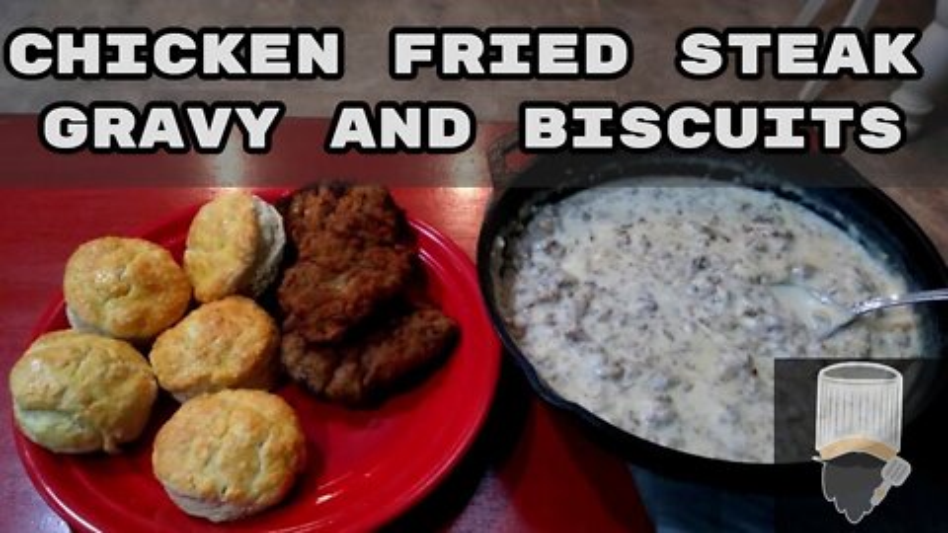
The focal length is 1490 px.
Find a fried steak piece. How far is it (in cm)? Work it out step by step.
Pixel: (370, 356)
Edge pixels: (293, 378), (455, 332)
Size in the image = √((455 − 293)² + (378 − 332)²) = 168 px
Real size ≈ 9.4 cm
Distance = focal length × real size / size in the image = 1490 × 9.4 / 168 = 83.4 cm
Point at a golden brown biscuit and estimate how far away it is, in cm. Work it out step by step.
Pixel: (230, 455)
Edge pixels: (155, 474), (303, 435)
Size in the image = √((303 − 155)² + (474 − 435)²) = 153 px
Real size ≈ 8.0 cm
Distance = focal length × real size / size in the image = 1490 × 8.0 / 153 = 77.9 cm
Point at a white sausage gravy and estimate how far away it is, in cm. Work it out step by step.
Pixel: (686, 308)
Edge pixels: (500, 297), (915, 320)
Size in the image = √((915 − 500)² + (320 − 297)²) = 416 px
Real size ≈ 23.7 cm
Distance = focal length × real size / size in the image = 1490 × 23.7 / 416 = 84.9 cm
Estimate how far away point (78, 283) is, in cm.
83.0
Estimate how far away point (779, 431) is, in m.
0.79
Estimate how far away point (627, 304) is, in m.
0.85
